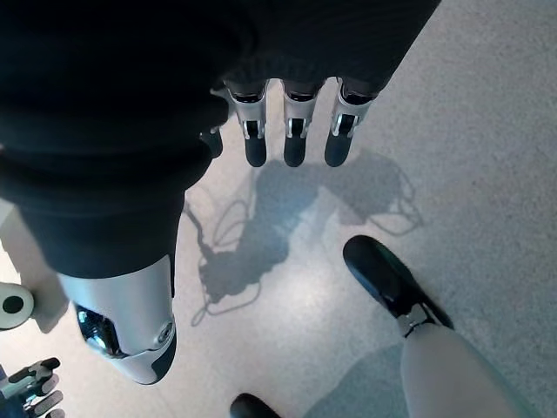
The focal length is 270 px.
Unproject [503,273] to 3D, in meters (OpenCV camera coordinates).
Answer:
(0.363, 0.078, 0.424)

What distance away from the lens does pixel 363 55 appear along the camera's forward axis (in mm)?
81

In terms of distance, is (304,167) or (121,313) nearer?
(121,313)

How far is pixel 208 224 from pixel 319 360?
13.03 inches

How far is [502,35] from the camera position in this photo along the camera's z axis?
43.0cm

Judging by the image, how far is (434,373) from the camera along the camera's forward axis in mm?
212

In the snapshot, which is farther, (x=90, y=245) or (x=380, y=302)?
(x=380, y=302)

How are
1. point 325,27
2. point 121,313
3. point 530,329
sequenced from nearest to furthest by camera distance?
1. point 325,27
2. point 121,313
3. point 530,329

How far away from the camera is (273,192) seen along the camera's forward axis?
0.531 metres

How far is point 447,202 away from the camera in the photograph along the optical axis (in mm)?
448

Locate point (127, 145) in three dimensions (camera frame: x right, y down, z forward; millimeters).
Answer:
(-29, -16, 58)

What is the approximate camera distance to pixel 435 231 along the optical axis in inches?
17.84

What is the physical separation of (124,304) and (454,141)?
52.2 centimetres

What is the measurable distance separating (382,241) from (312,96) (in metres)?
0.383

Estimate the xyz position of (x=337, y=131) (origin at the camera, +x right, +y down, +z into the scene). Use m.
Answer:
(0.042, -0.053, 0.164)

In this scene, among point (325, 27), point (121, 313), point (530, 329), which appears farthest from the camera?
point (530, 329)

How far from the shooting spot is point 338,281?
494 millimetres

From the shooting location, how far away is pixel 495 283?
0.426m

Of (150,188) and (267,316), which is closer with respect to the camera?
(150,188)

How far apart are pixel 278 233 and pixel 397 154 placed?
24.8cm

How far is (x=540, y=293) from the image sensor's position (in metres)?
0.408

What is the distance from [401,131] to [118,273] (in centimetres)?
50.2

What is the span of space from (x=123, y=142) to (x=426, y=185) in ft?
1.637
